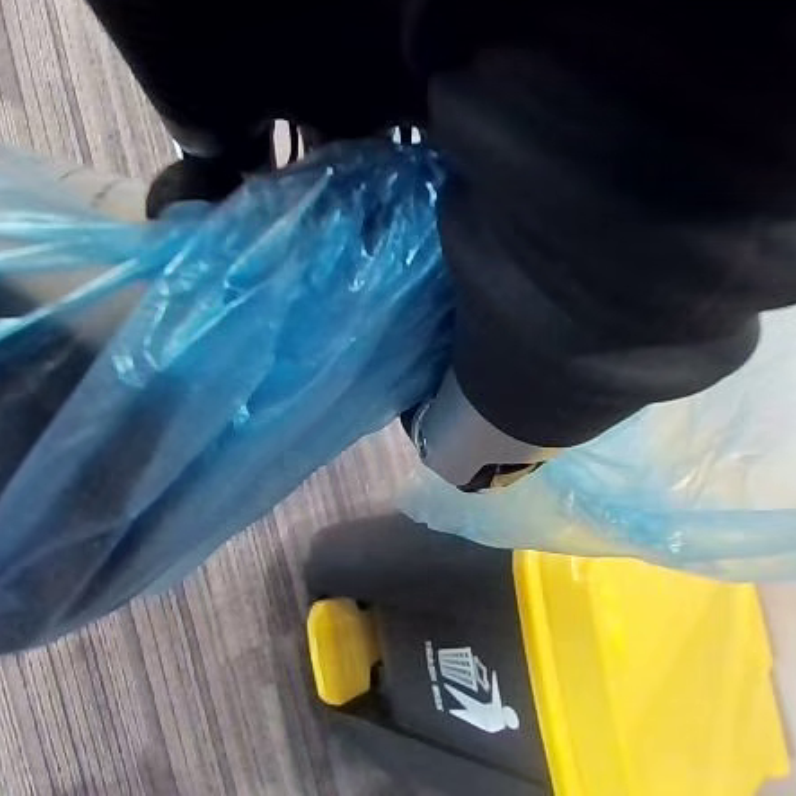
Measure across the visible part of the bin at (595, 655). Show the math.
Physical size: about 49.1 cm
Edges: (311, 655), (769, 655)
Apparent size = 769 - 311 = 458 px
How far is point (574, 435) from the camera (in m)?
0.10
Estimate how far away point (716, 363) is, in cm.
7.8
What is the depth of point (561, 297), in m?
0.07
